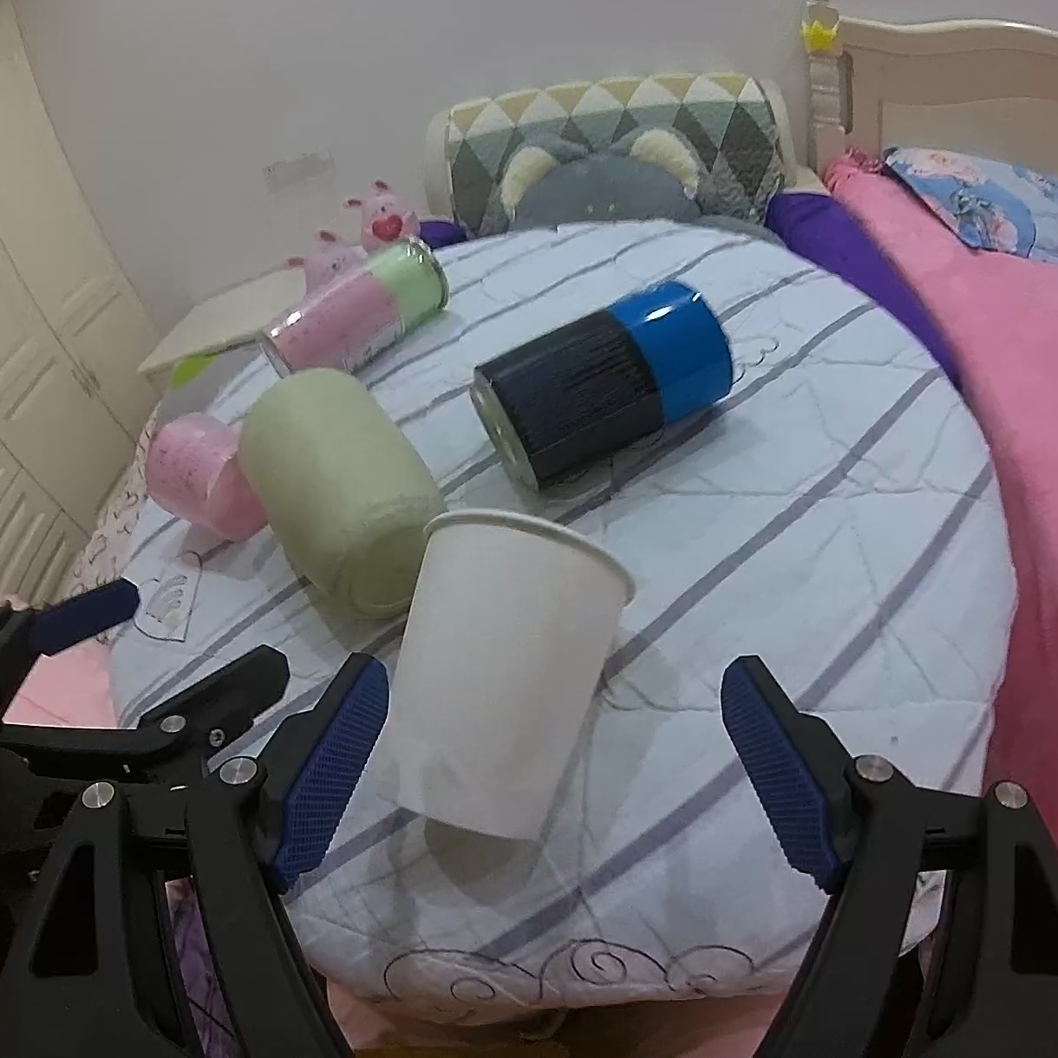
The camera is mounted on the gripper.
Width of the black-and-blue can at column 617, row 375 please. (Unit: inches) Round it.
2 inches

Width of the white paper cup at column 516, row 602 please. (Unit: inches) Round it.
2 inches

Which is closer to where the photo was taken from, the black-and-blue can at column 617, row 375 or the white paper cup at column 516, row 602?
the white paper cup

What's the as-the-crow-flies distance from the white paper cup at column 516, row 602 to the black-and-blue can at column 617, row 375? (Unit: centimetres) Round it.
11 centimetres

